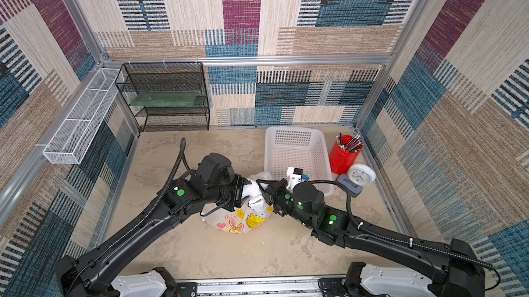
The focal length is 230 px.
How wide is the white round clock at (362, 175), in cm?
10.7
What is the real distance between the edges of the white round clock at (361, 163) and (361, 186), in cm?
10.6
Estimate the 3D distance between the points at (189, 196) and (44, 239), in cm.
52.8
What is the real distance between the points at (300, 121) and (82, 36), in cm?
103.9
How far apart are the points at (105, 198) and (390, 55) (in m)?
1.329
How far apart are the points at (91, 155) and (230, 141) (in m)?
0.604
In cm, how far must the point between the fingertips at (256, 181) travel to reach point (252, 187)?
5.5
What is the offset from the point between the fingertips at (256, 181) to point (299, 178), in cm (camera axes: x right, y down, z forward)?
12.7, -1.3, -3.5
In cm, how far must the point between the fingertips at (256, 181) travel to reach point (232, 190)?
14.5
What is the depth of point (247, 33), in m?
0.892
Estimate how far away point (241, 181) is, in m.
0.627
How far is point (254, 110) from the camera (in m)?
1.199
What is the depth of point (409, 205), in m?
0.914
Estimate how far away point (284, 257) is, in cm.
82.5
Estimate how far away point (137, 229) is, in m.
0.435
